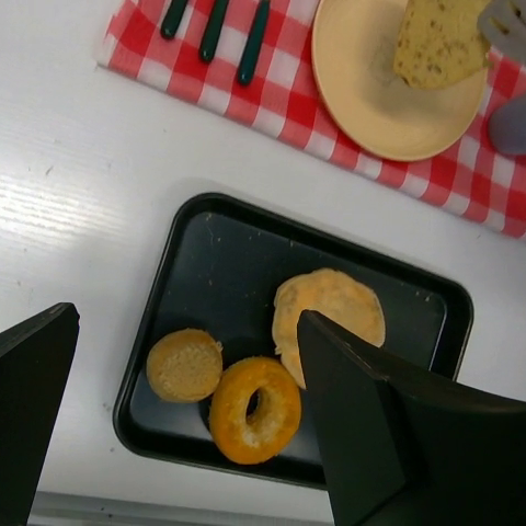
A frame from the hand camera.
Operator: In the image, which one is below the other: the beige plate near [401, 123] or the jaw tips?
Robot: The jaw tips
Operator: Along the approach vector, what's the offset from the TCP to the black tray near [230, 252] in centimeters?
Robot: 19 cm
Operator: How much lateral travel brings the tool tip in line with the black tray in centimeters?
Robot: Right 3 cm
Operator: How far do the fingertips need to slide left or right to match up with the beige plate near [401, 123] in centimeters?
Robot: Right 20 cm
